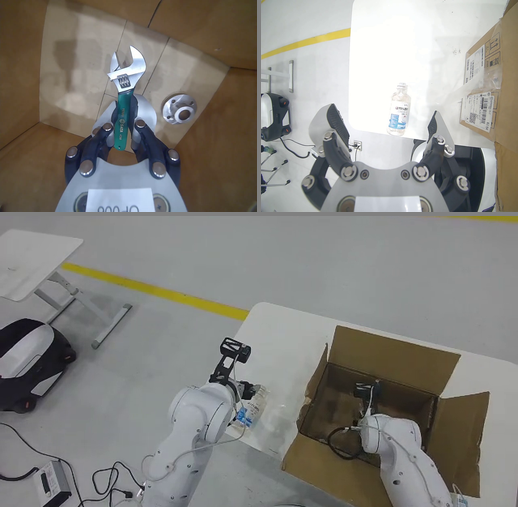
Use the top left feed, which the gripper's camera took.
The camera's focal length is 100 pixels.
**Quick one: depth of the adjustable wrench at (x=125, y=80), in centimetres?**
The depth is 11.3 cm.

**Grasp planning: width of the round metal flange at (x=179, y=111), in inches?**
About 2.3 in.

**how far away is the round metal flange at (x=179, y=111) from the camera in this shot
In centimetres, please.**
Around 15.0 cm.

